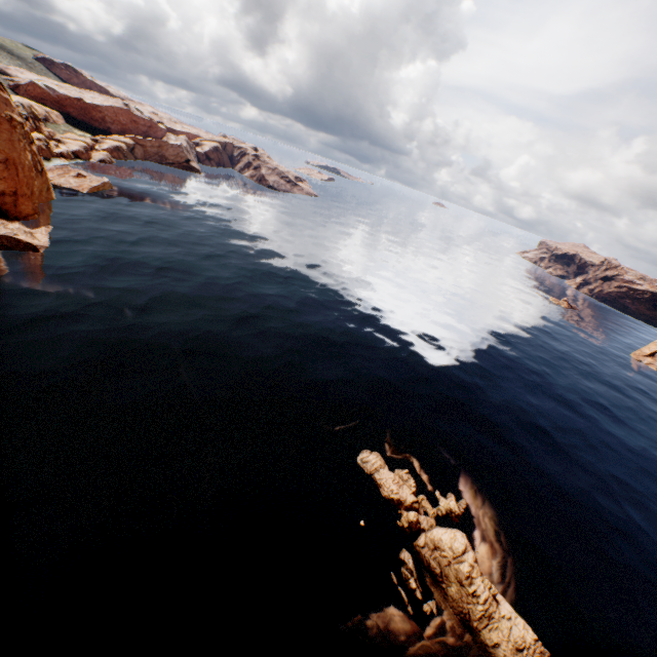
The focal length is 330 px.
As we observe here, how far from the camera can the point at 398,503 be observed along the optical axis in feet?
84.5

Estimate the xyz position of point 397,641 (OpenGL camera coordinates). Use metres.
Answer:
(3.92, -17.66, -18.56)

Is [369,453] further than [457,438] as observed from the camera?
No

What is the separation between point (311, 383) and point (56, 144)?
92321 millimetres

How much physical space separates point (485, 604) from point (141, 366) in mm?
31528

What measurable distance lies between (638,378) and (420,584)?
2964 inches

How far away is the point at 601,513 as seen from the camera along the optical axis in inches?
1252

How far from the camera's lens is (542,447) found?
38219 millimetres

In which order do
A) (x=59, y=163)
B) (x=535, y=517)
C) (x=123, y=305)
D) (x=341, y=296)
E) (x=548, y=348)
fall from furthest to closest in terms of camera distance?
(x=59, y=163)
(x=548, y=348)
(x=341, y=296)
(x=123, y=305)
(x=535, y=517)

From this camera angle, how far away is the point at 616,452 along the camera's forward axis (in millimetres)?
41969

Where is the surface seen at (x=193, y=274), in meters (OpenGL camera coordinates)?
(-20.03, 8.00, -48.75)

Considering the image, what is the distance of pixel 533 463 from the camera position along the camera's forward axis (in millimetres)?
35188

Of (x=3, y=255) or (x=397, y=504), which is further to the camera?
(x=3, y=255)

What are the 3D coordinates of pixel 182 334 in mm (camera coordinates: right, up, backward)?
(-16045, -619, -36031)

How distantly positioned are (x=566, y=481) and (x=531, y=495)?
20.7ft

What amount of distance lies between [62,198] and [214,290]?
37.6 metres

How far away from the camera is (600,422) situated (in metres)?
47.3

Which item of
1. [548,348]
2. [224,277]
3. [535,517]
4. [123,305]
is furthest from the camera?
[548,348]

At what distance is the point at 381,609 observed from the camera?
19.6 metres

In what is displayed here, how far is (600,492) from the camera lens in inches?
1357

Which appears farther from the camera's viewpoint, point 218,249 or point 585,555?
point 218,249

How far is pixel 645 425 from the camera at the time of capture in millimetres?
50875

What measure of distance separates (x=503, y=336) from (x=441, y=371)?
27.6 m
